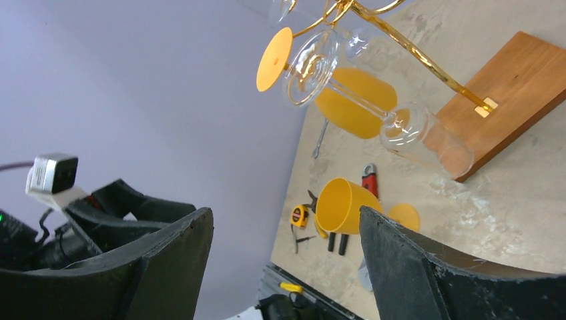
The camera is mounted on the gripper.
> If you measured straight from pixel (x=109, y=281) to pixel (x=232, y=228) with a ruler, what would you get?
A) 2.57 metres
B) 1.44 metres
C) 0.81 metres
C) 0.81 metres
> how about pixel (x=232, y=228), is it farther than 2 metres from the camera
A) Yes
B) No
B) No
> In three-dimensional space, how far apart are pixel (x=71, y=201) and pixel (x=129, y=301)?
A) 0.21 metres
B) 0.35 metres
C) 0.12 metres
B) 0.35 metres
> Ranking pixel (x=131, y=111) and pixel (x=109, y=281) by distance from the camera, which comes out farther?
A) pixel (x=109, y=281)
B) pixel (x=131, y=111)
B) pixel (x=131, y=111)
> So how far away from us is pixel (x=484, y=236) in this picture?
A) 0.20 metres
B) 0.41 metres
C) 0.05 metres
D) 0.10 metres
B) 0.41 metres
